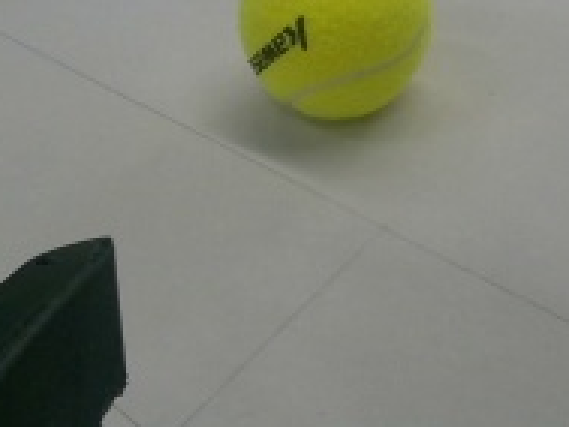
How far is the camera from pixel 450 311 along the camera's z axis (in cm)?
18.0

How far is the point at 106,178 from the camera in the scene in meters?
0.239

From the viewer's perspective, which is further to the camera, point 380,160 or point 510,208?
point 380,160

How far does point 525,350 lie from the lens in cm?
16.9

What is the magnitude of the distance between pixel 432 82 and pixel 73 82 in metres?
0.150

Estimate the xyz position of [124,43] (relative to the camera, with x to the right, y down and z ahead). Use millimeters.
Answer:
(-72, -77, 306)

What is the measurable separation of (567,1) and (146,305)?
0.234 metres

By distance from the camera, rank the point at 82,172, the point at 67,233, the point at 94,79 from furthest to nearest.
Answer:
the point at 94,79 > the point at 82,172 > the point at 67,233

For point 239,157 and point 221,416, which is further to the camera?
point 239,157

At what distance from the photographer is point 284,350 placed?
0.178 m

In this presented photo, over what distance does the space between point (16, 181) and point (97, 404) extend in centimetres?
17.6

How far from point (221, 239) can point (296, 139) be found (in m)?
0.054

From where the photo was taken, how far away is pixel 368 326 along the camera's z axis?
180mm

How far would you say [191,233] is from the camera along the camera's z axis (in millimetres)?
214

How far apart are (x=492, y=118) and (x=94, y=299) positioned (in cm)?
18.9

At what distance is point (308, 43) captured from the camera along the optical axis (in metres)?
0.208

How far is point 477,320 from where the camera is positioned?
177 millimetres

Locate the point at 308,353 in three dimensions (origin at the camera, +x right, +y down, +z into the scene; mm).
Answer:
(7, 38, 176)

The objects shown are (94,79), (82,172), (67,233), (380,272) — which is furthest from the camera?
(94,79)

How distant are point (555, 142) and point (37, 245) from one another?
0.180m

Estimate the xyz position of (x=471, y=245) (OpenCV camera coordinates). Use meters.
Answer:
(0.057, 0.010, 0.197)

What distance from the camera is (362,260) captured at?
0.650 ft

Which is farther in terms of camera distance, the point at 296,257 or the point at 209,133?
the point at 209,133
